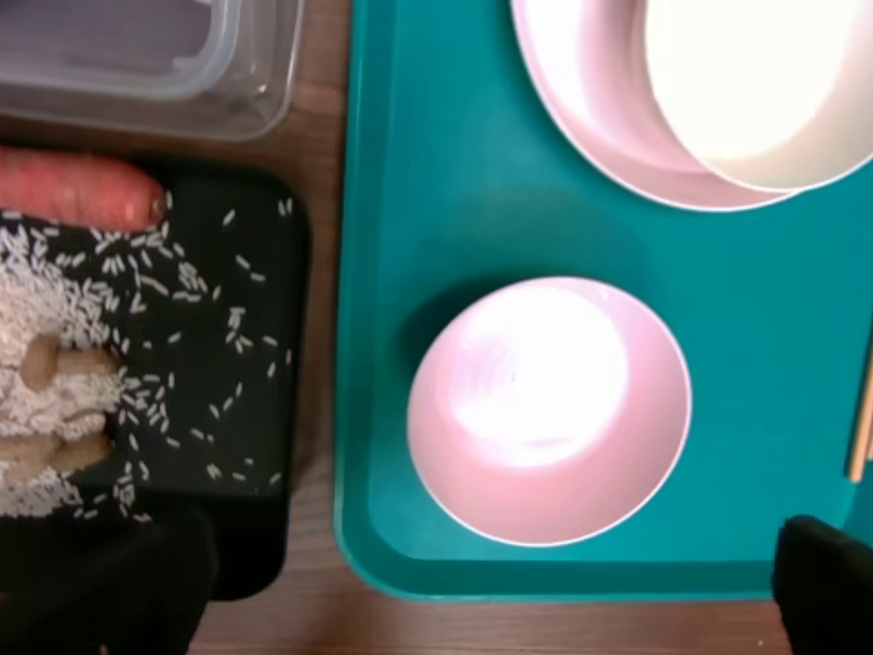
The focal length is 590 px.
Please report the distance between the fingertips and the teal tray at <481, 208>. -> About 190 millimeters.
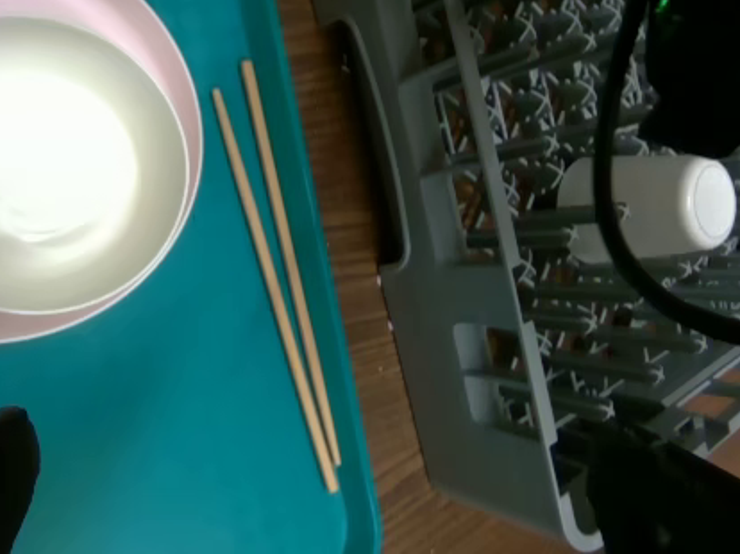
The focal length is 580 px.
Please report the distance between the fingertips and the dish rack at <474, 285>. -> About 217 millimeters.
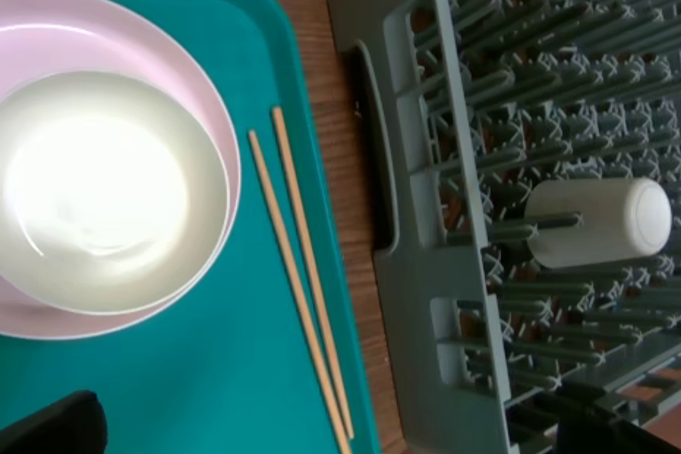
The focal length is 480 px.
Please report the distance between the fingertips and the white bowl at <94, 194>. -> About 225 millimeters.
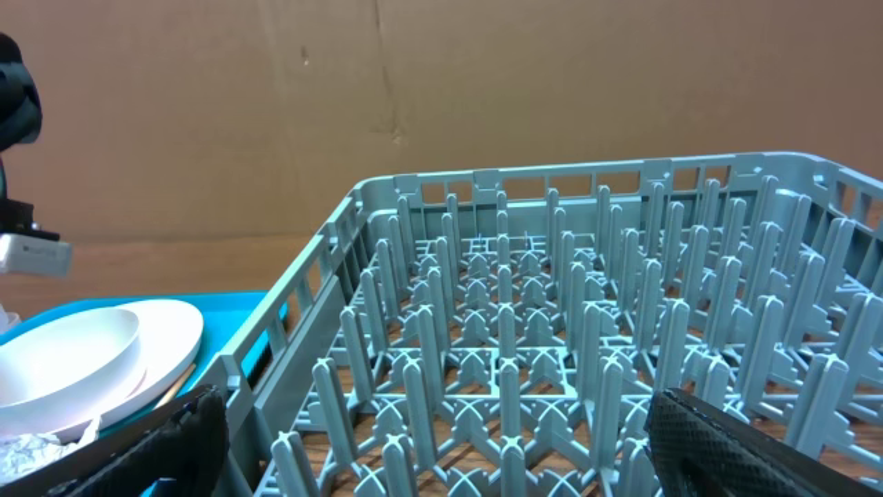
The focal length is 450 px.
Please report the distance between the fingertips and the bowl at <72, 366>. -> About 446 millimeters.
